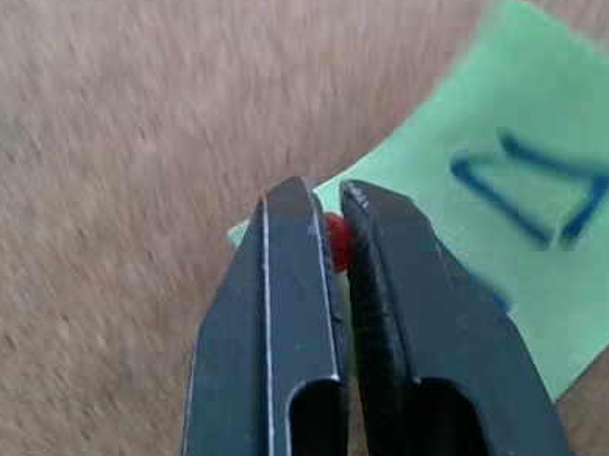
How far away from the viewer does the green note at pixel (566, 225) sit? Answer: It's about 4.7 in away.
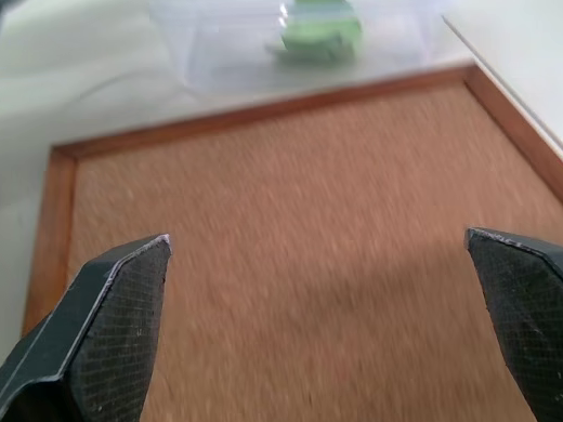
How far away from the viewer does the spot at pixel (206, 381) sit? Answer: It's about 7.0 in away.
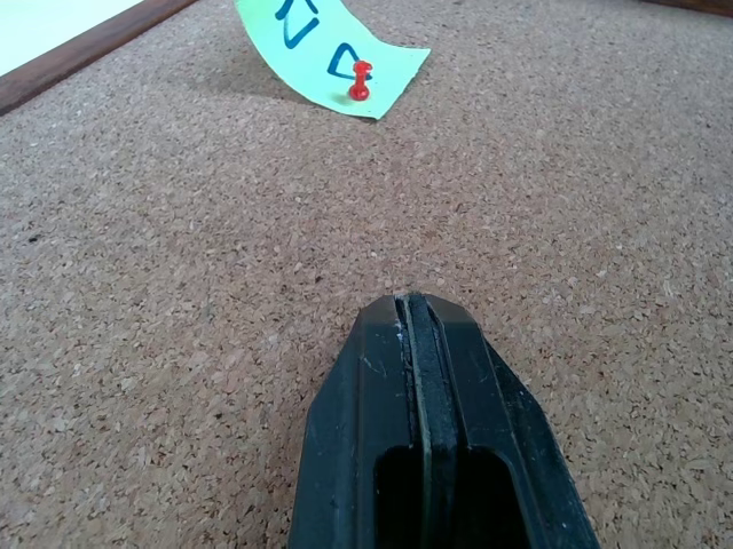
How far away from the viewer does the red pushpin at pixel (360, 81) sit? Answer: It's about 6.6 in away.
